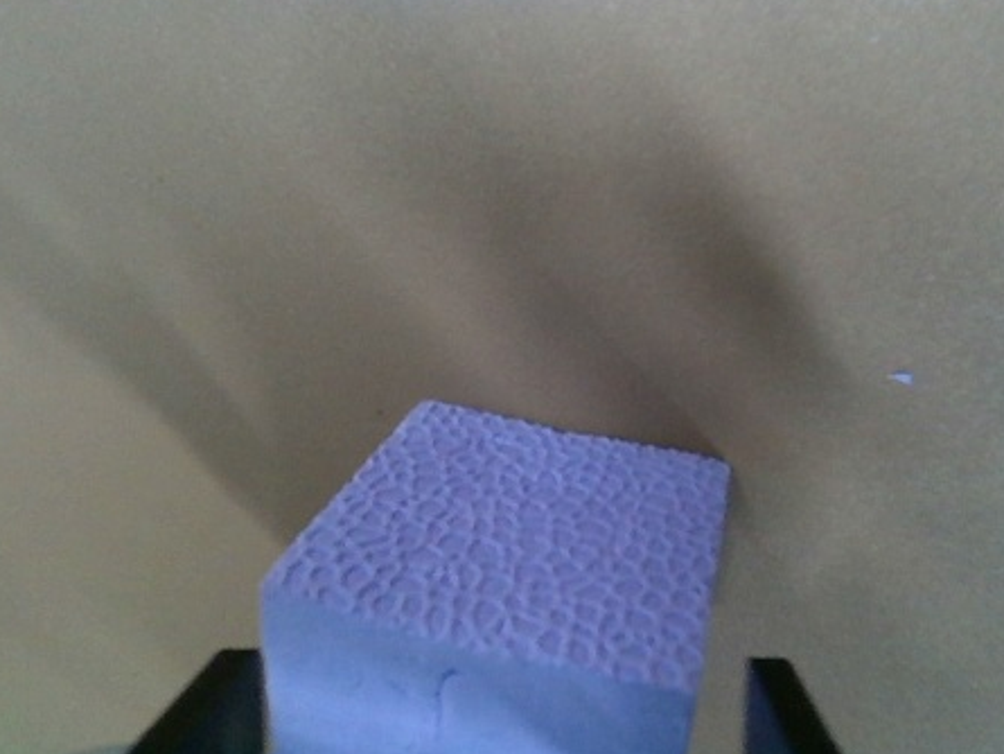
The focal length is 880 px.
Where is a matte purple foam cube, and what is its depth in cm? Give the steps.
Location: (486, 624)
Endpoints: (264, 628), (693, 706)
Size in the image = √((693 − 264)² + (706 − 628)²) = 436 px
True size ≈ 5.9 cm
Depth = focal length × true size ÷ size in the image = 880 × 5.9 ÷ 436 = 11.9 cm
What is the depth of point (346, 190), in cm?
15.4
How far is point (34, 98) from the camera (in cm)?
16.1
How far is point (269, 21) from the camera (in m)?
0.14
